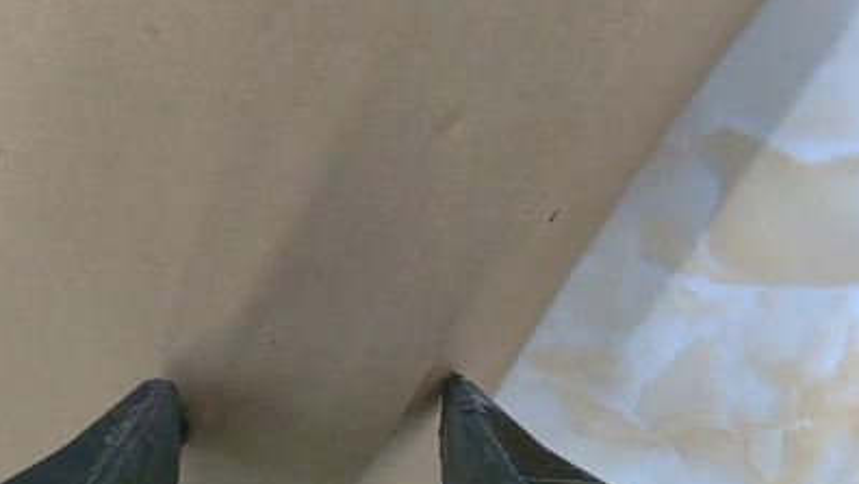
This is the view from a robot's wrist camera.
If we only count the gripper's forward direction, how far is the cardboard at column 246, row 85 from the fingertips (cm)? Just the number. -> 3.3
Determine whether the gripper is lined up with the cardboard to a tolerance of 3 cm. Answer yes or no. -> No
